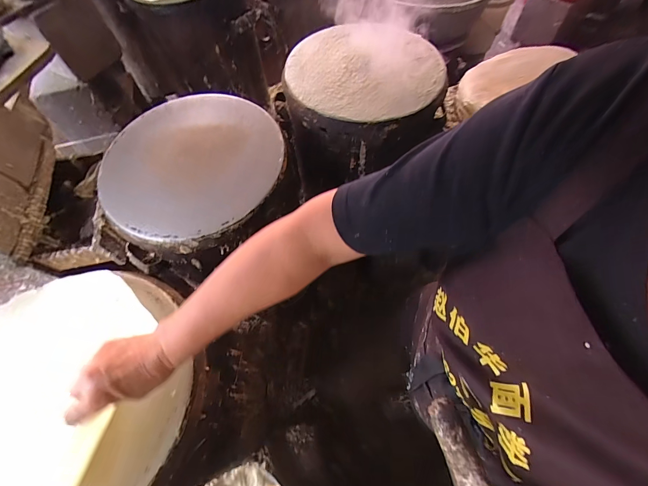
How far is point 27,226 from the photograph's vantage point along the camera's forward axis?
0.729 metres

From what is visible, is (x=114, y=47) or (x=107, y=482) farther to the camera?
(x=114, y=47)

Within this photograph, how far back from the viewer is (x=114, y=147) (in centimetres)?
65.3

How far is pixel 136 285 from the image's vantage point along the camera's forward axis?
1.722ft

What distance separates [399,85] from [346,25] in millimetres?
244

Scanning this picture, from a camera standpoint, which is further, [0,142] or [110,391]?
[0,142]

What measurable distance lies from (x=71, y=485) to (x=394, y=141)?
794 millimetres

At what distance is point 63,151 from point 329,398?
4.315 feet

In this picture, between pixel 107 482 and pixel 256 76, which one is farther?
pixel 256 76

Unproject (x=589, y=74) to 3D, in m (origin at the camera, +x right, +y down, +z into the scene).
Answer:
(0.155, -0.098, 0.180)

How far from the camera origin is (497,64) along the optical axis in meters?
0.915

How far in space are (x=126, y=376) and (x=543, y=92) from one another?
434mm

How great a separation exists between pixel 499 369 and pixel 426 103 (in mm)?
578

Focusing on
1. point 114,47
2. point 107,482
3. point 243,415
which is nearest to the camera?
point 107,482

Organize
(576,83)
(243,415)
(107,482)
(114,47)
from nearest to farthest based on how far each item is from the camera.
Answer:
(576,83), (107,482), (243,415), (114,47)

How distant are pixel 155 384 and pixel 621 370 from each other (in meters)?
0.394

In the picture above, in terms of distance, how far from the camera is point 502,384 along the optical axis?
0.274 meters

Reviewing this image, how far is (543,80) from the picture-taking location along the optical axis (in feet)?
0.646

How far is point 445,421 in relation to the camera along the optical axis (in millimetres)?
280

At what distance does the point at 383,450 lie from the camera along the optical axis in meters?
1.079

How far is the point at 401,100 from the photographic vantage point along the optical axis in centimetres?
66.7

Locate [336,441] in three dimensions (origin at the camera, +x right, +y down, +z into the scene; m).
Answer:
(0.045, 0.704, 1.103)

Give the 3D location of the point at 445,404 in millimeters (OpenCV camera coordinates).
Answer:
(113, 150, 289)
